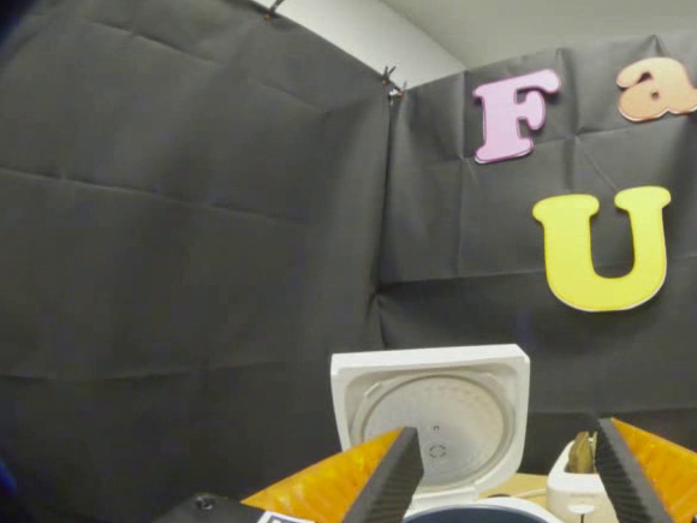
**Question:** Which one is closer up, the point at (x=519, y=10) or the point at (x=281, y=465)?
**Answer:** The point at (x=281, y=465)

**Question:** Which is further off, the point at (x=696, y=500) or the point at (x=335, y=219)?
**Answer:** The point at (x=335, y=219)

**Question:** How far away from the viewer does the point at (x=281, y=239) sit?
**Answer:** Roughly 1073 mm

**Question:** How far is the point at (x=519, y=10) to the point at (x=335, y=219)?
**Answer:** Roughly 2525 mm

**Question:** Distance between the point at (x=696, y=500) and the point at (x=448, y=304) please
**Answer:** Roughly 1046 mm

